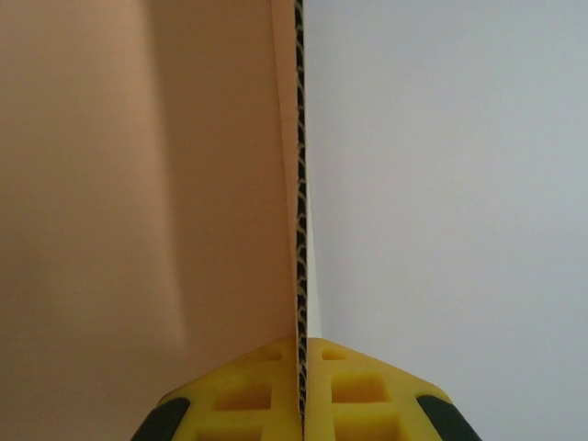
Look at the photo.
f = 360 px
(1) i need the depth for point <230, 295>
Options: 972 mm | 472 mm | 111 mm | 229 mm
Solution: 111 mm
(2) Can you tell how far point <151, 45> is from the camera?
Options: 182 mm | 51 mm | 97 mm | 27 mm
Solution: 97 mm
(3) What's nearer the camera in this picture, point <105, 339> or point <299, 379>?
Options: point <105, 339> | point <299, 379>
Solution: point <299, 379>
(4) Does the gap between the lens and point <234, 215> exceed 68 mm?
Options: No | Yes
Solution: Yes
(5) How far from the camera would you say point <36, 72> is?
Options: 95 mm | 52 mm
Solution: 95 mm
